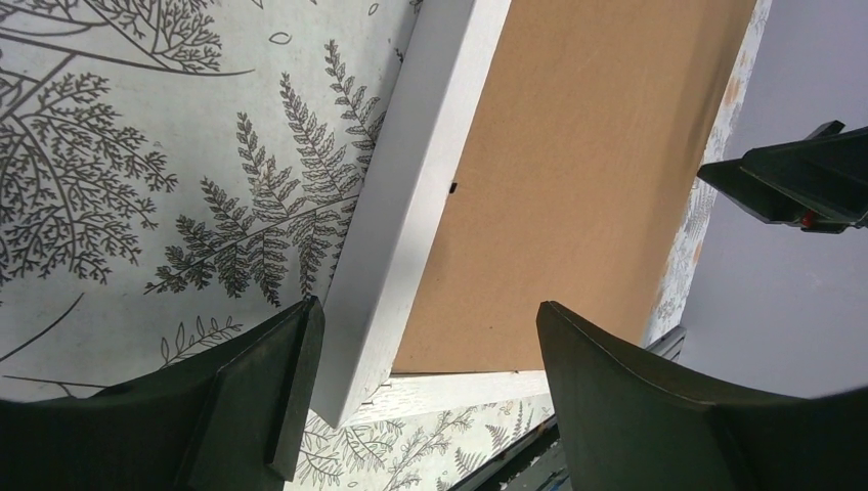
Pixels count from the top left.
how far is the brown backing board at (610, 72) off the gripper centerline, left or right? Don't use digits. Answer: right nine centimetres
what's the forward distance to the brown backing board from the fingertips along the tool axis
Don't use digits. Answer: fourteen centimetres
